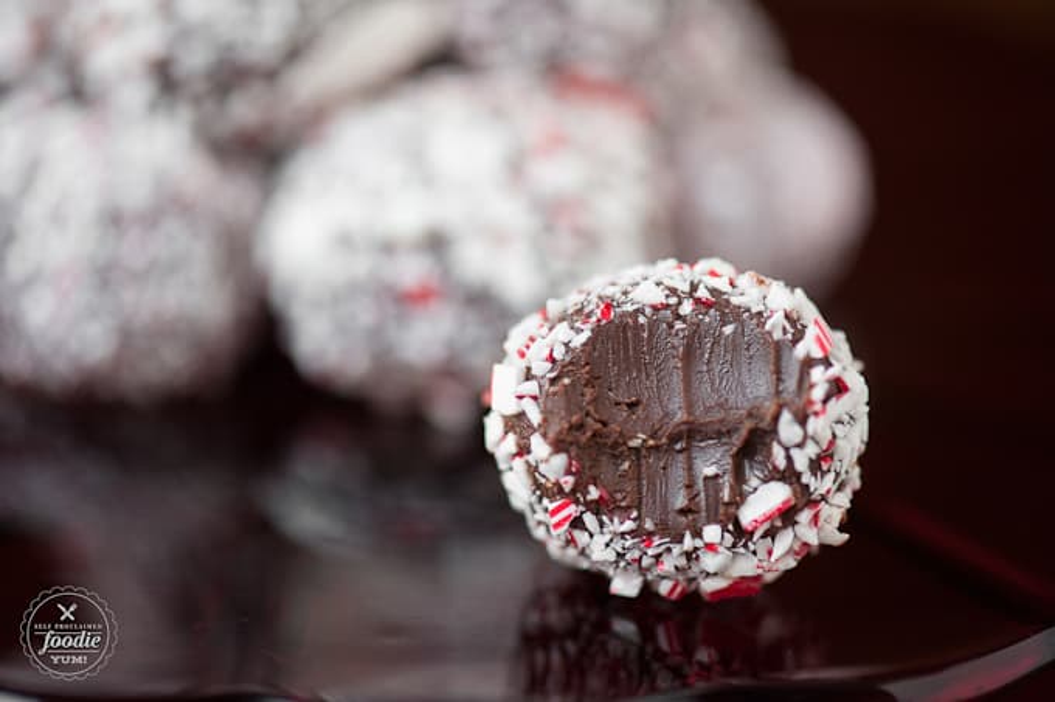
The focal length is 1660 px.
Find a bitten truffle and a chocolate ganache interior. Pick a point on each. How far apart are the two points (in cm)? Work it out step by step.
Bitten truffle: at (680, 427), depth ≈ 12.1 cm
Chocolate ganache interior: at (675, 413), depth ≈ 12.1 cm
Gap in the image plane ≈ 0.1 cm
Depth gap = 12.1 - 12.1 = 0.0 cm
Total distance = sqrt(gap in the image plane^2 + depth gap^2) = sqrt(0.1^2 + 0.0^2) = 0.1 cm
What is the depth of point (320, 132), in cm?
18.2
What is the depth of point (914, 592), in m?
0.143
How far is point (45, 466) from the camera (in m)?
0.173
